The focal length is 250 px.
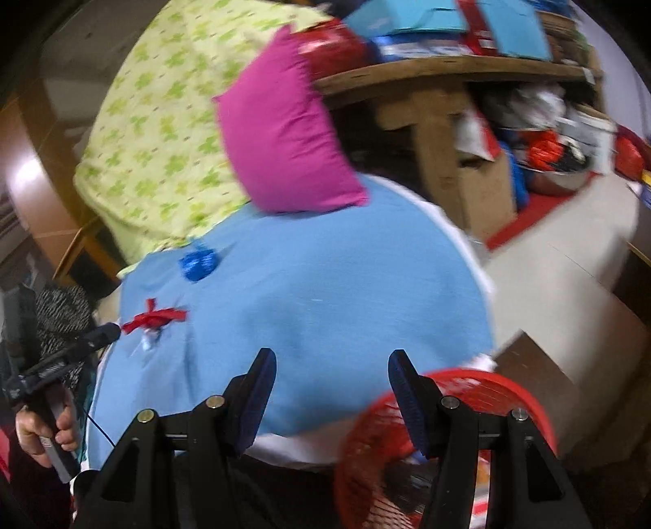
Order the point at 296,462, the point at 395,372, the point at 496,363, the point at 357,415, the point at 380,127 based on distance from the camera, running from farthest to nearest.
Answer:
the point at 380,127, the point at 496,363, the point at 296,462, the point at 357,415, the point at 395,372

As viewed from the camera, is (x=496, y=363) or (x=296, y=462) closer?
(x=296, y=462)

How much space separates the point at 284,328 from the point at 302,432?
0.14 metres

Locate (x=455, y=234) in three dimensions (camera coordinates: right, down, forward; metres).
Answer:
(0.196, -0.081, 0.350)

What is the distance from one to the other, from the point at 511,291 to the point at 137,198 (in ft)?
5.26

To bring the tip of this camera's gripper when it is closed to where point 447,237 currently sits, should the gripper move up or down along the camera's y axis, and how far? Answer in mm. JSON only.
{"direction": "up", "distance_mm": 109}

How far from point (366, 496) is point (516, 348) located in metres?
0.34

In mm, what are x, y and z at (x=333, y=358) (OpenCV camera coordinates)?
(5, 84, 284)

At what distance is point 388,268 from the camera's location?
32.8cm

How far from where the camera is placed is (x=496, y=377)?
225 millimetres

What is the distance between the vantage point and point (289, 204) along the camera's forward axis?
0.49 metres

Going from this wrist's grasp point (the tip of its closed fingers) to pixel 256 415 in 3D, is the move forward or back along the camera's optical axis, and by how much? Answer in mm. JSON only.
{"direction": "back", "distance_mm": 46}

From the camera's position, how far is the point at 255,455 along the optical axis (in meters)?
0.29

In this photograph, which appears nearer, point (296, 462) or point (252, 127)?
point (296, 462)

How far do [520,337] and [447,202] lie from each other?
0.39 meters

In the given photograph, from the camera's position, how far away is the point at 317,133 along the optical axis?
14.08 inches

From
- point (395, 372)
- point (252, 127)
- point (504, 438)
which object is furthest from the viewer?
point (252, 127)

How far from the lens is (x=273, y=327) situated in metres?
0.33

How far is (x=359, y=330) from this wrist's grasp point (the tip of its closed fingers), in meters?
0.17

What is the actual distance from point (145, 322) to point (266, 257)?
1.071 feet

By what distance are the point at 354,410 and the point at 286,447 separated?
11.1 cm

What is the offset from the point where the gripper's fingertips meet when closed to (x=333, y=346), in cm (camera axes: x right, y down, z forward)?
(0.4, 3.4, 16.0)

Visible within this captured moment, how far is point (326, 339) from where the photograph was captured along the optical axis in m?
0.30

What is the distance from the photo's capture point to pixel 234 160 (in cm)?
50.5

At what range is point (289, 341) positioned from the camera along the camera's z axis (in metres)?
0.31

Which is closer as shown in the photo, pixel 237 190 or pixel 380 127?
pixel 380 127

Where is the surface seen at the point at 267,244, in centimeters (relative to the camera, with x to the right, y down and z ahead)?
(-12.9, -8.7, 50.4)
